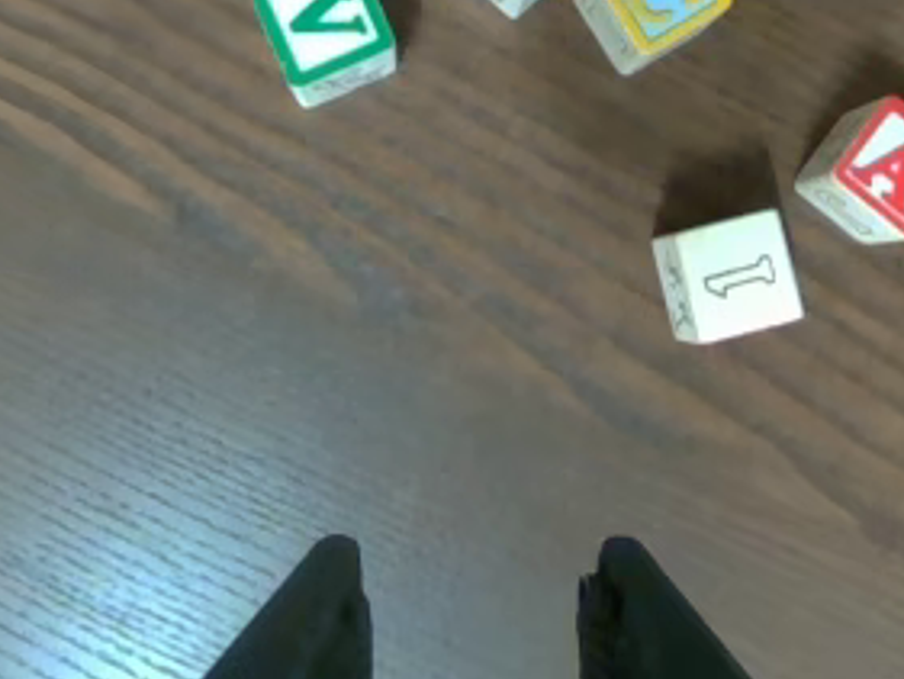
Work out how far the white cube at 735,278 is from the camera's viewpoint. Roughly 277 millimeters.
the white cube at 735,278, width Roughly 35 millimeters.
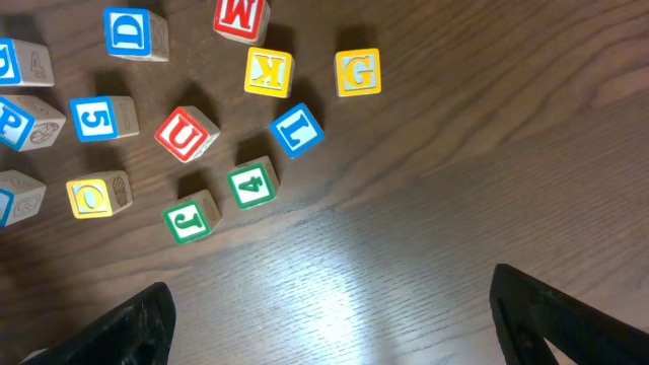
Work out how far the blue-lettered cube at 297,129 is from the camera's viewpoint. Roughly 238 millimeters.
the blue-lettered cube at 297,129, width Roughly 32 millimeters.
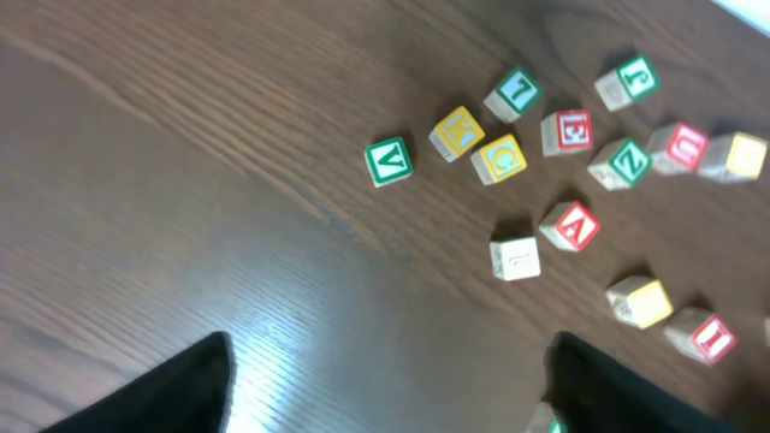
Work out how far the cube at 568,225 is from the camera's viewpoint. Roughly 312 millimeters.
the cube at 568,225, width Roughly 40 millimeters.
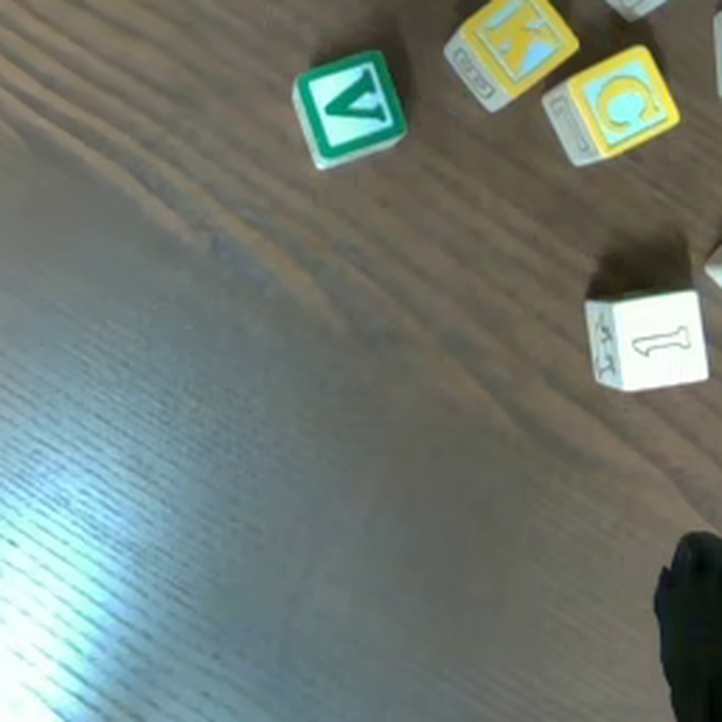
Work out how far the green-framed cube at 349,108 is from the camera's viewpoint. Roughly 302 millimeters.
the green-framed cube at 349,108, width Roughly 33 millimeters.
